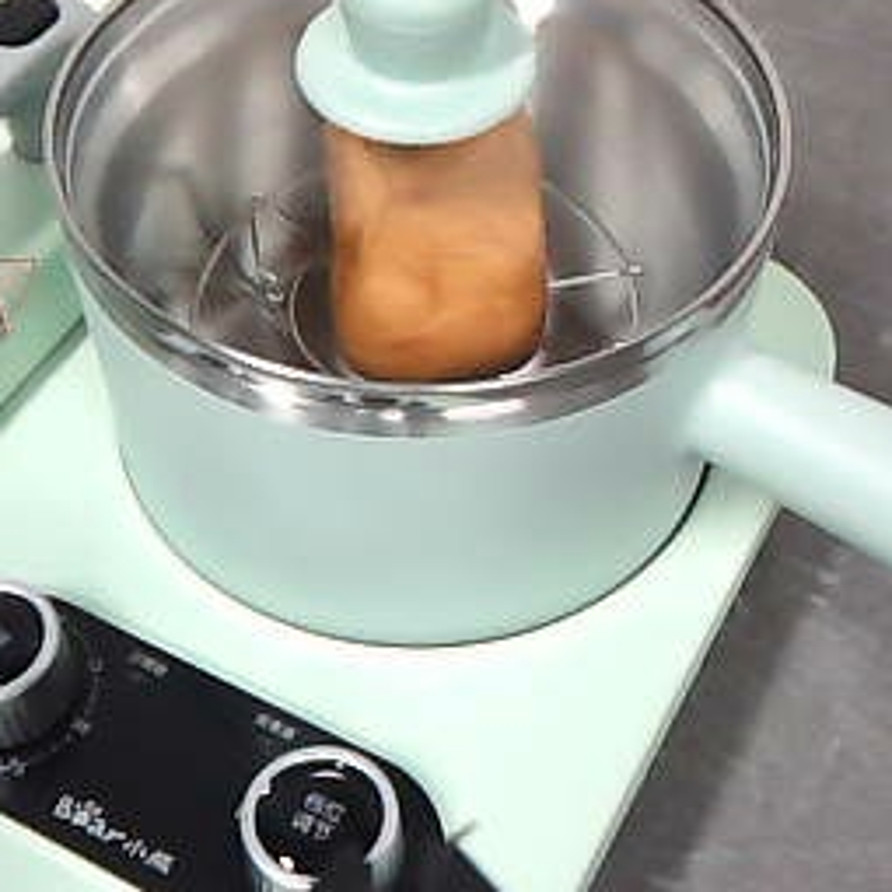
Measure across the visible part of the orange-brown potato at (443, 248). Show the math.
Actual span ≈ 4.5 cm
Edges: (337, 255), (543, 243)
Span in pixels = sqrt((543 - 337)^2 + (255 - 243)^2) = 206 px
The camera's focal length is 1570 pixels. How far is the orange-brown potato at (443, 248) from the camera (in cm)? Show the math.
Distance from the camera = focal length * actual span / span in pixels = 1570 * 4.5 / 206 = 34.3 cm
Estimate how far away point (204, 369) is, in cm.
30.8
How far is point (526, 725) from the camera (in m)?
0.356
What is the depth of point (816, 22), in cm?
59.0
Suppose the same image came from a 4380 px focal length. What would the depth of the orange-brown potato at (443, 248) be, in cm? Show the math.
Distance from the camera = focal length * actual span / span in pixels = 4380 * 4.5 / 206 = 95.7 cm
